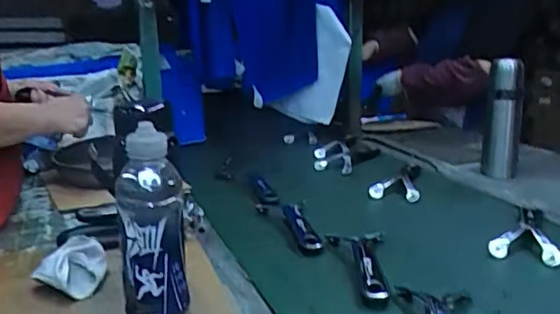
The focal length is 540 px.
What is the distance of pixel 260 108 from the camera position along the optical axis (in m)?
1.459

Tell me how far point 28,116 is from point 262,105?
712 mm

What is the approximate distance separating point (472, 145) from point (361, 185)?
0.434m

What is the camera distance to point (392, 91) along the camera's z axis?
5.452 feet

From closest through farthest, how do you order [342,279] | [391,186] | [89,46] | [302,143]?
1. [342,279]
2. [391,186]
3. [302,143]
4. [89,46]

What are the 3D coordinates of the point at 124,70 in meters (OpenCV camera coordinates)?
(-0.379, -0.210, 1.323)

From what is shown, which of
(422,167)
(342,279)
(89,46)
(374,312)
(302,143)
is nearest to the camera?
(374,312)

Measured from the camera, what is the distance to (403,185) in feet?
3.303

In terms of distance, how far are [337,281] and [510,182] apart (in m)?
0.564

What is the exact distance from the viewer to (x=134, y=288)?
0.574 metres

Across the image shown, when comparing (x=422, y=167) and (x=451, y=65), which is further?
(x=451, y=65)

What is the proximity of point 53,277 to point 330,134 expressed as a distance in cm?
91.1

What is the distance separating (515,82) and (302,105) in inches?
23.09

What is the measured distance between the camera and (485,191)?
1050mm

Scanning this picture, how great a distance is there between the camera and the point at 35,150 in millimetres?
1246

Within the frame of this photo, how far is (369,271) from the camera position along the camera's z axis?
676mm

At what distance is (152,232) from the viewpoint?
54.5cm

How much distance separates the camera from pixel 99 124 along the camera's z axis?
1144 millimetres

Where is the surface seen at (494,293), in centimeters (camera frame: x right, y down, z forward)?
(25.5, 16.3, 64.5)

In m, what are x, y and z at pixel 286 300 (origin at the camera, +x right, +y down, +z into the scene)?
(0.008, 0.179, 0.678)

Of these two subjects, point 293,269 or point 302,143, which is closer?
point 293,269

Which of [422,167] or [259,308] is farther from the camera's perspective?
[422,167]

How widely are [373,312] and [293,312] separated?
99 millimetres
